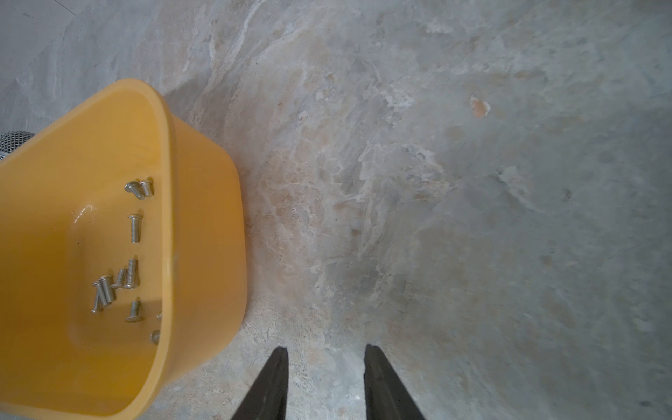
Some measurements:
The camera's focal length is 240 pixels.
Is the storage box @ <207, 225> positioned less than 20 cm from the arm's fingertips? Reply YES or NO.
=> YES
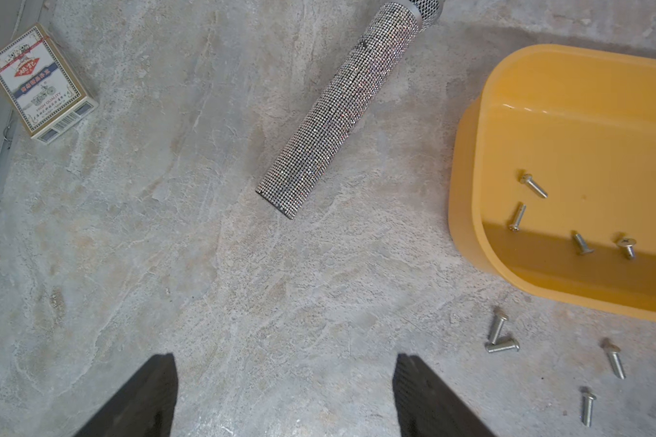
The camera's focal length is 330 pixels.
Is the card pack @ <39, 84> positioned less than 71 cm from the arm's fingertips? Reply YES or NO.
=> YES
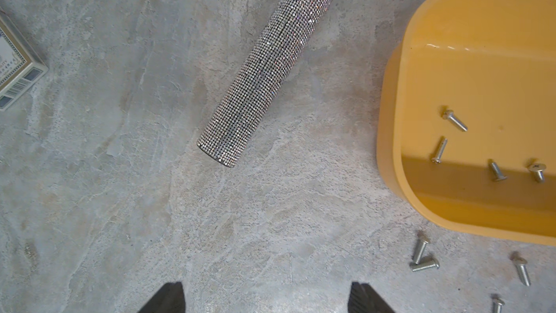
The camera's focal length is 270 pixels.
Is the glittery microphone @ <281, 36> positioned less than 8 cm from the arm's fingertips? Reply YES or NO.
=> NO
